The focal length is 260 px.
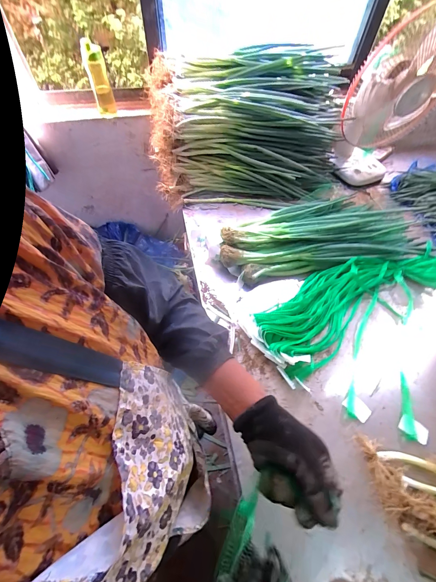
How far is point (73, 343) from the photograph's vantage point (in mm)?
222

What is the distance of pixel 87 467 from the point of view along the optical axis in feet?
0.709

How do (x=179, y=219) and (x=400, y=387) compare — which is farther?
(x=179, y=219)

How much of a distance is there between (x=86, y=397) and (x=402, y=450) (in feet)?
2.274

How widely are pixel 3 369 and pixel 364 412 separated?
0.717 meters

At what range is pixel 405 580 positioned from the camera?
1.592ft

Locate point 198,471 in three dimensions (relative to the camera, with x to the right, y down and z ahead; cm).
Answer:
(-3.7, 35.1, 51.0)

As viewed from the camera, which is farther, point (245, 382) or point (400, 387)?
point (400, 387)

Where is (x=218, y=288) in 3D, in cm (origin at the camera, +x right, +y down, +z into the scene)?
(0.1, -0.7, 83.0)

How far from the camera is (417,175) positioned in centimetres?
105.5

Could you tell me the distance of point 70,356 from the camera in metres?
0.219

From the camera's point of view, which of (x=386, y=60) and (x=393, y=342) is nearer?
(x=393, y=342)

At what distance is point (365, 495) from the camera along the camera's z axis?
1.769 feet

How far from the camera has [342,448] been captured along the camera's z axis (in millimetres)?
589

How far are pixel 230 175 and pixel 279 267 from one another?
1.464 feet

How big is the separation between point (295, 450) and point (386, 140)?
1.266m

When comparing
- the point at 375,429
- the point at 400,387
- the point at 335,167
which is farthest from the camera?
the point at 335,167

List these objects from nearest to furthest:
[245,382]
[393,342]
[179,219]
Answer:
[245,382], [393,342], [179,219]

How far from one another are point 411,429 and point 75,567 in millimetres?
715

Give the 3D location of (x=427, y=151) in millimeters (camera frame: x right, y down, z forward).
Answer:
(1021, -680, 1275)

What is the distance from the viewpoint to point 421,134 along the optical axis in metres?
1.320

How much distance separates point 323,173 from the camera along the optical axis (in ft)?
3.562

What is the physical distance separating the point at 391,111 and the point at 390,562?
4.073ft
